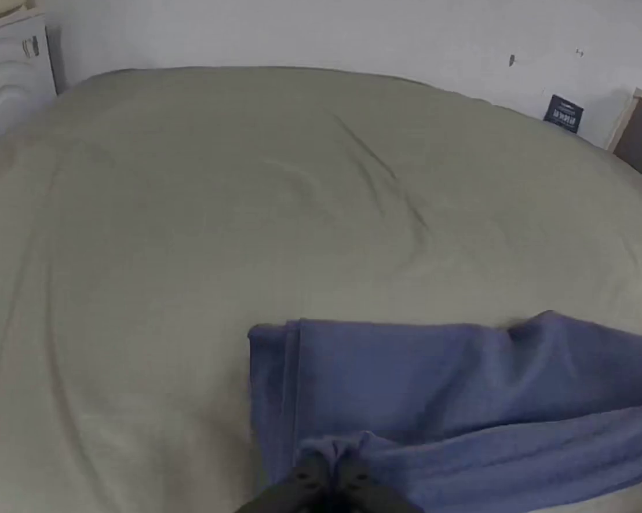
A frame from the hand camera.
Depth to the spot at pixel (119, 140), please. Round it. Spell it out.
forty-three centimetres
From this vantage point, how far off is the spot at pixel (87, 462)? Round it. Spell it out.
thirteen centimetres
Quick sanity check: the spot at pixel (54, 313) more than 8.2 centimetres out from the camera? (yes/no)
yes
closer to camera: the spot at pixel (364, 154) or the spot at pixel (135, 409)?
the spot at pixel (135, 409)
